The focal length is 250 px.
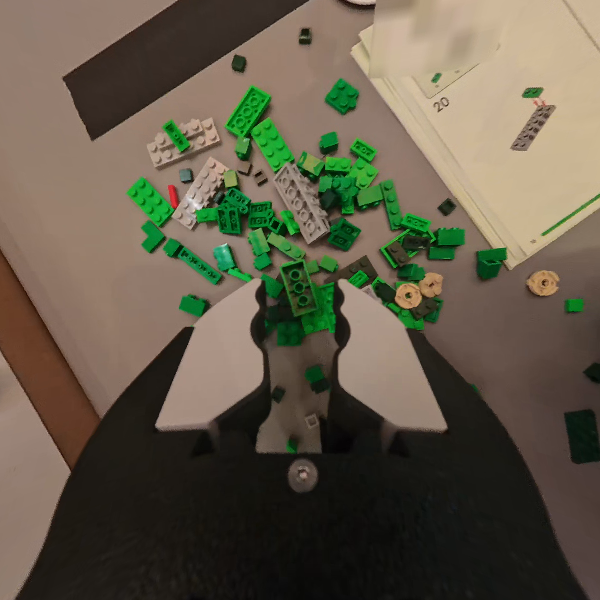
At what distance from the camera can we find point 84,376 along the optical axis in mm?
179

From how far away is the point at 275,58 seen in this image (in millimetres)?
168

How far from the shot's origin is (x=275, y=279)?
0.170m

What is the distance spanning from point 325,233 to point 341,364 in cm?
10.3

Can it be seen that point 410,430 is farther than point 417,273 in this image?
No

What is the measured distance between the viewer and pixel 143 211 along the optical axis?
0.562 ft

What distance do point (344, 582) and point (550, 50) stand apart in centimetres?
27.1

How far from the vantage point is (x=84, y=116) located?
0.175 m

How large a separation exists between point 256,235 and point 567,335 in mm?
212

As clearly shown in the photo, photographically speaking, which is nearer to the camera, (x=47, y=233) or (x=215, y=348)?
(x=215, y=348)

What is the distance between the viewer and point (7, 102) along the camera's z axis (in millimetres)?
176

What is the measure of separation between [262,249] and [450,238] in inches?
4.70

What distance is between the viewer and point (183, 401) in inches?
2.65

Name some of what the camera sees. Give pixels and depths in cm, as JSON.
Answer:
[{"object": "black strip", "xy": [136, 74], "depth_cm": 17.2}]

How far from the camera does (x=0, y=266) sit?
174 millimetres

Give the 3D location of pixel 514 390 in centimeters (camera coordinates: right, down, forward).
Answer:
(14.1, 6.0, 16.6)

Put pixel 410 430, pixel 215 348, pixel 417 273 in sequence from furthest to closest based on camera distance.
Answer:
pixel 417 273
pixel 215 348
pixel 410 430

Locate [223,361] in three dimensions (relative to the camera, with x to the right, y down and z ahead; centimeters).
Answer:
(-2.4, 1.9, 7.9)
